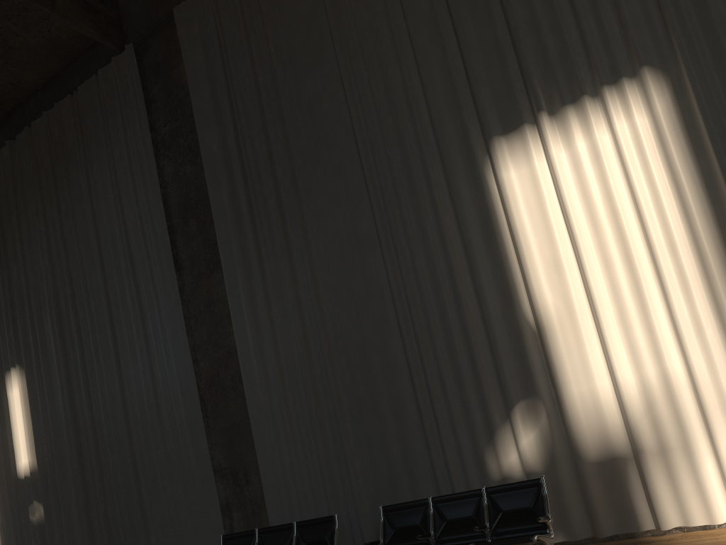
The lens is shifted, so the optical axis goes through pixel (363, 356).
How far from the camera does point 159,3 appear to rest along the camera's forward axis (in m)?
10.0

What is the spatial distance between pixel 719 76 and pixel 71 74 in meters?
10.4

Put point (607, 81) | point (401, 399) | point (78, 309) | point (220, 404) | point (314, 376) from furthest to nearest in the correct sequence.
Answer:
point (78, 309), point (220, 404), point (314, 376), point (401, 399), point (607, 81)

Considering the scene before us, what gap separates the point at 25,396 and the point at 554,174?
992 centimetres

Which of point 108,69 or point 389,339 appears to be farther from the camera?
point 108,69

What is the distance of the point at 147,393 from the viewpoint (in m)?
9.66

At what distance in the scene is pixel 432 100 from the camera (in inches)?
286

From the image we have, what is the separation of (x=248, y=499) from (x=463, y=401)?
3.61 meters

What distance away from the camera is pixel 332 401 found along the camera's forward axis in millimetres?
7928

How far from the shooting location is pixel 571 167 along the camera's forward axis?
6493 millimetres

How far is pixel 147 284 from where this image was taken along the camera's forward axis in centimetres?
978

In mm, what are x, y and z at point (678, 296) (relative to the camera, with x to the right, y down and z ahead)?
(2988, -574, 5908)

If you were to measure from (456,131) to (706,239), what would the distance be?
2.92 meters

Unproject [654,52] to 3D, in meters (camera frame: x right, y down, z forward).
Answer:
(2.85, -2.98, 6.10)

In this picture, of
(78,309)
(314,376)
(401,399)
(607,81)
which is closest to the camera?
(607,81)

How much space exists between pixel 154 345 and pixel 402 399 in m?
4.38

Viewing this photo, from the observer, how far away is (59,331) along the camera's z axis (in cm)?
1084

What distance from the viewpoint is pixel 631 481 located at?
6.09 m

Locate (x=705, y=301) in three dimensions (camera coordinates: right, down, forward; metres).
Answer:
(3.19, -0.51, 5.82)

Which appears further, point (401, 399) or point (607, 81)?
point (401, 399)

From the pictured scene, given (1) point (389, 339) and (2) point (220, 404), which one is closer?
(1) point (389, 339)

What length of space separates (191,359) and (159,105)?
13.6 ft

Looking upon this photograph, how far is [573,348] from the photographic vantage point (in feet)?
21.0
